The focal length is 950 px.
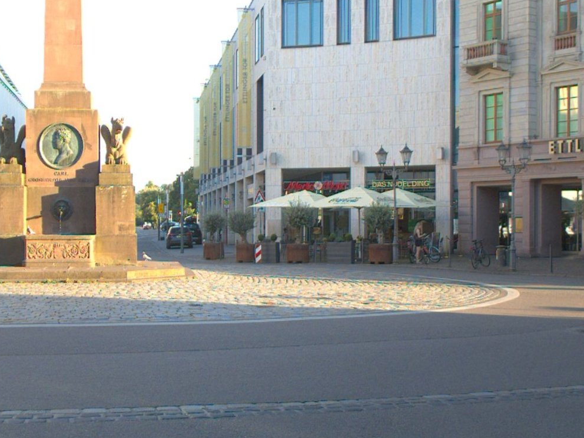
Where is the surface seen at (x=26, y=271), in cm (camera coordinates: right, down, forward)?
(-585, 109, 2057)

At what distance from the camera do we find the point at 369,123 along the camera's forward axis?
160ft

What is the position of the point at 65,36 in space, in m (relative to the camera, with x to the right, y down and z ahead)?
(-5.58, -4.30, 23.09)

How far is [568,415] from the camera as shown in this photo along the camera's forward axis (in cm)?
777

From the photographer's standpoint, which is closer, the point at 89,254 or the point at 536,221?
the point at 89,254

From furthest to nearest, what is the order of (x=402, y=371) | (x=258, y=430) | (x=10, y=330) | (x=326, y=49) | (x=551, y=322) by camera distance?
(x=326, y=49) > (x=551, y=322) > (x=10, y=330) > (x=402, y=371) > (x=258, y=430)

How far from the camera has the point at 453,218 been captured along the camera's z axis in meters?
47.1

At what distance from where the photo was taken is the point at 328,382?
9195 millimetres

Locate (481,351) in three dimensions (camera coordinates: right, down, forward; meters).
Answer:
(2.25, 1.50, 11.51)

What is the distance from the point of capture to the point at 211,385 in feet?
29.2

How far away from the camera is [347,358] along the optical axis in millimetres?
10659

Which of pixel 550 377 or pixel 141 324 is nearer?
pixel 550 377

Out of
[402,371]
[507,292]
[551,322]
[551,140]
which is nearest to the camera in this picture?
[402,371]

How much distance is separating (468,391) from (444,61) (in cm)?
3951

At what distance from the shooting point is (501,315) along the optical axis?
52.0 feet

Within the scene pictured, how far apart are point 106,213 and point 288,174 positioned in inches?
1333

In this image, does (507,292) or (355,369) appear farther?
(507,292)

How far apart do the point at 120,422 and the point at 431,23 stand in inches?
1655

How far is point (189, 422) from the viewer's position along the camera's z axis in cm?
726

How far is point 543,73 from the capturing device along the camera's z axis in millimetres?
42957

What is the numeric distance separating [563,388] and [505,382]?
1.74ft

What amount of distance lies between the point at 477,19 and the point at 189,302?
32.3 m

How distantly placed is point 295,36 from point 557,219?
16297mm
